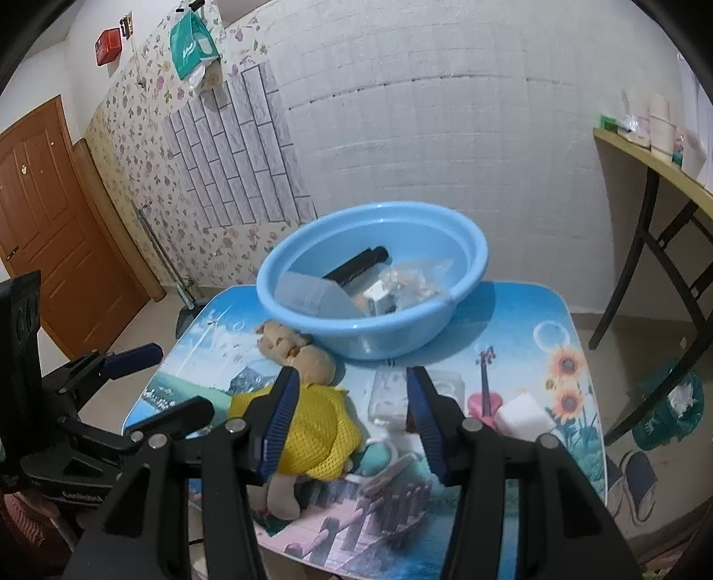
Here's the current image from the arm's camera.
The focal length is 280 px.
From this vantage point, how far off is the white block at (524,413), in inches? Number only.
7.1
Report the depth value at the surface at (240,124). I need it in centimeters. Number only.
74.3
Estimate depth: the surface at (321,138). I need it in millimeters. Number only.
715
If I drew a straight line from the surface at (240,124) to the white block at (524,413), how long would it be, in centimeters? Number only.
104.5
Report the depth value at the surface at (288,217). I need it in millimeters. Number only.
972
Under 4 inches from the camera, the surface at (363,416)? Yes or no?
No.
